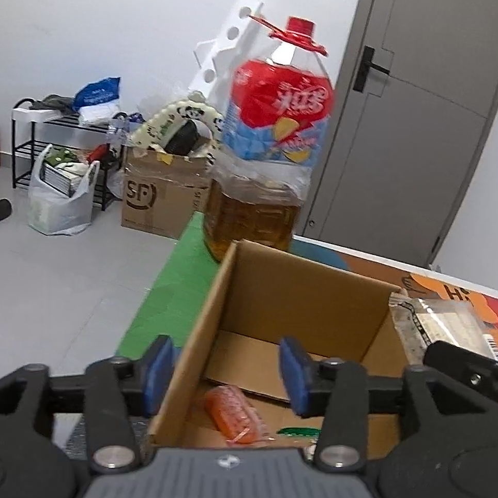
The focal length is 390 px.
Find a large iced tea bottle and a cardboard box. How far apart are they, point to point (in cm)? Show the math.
Large iced tea bottle: at (275, 123), depth ~ 37.2 cm
Cardboard box: at (166, 186), depth ~ 167.6 cm
Difference across the image ~ 35.6 cm
Depth difference = 167.6 - 37.2 = 130.4 cm
Total distance = sqrt(difference across the image**2 + depth difference**2) = sqrt(35.6**2 + 130.4**2) = 135.2 cm
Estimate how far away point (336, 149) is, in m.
1.802
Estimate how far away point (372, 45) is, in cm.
151.7
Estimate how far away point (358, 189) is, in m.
1.882
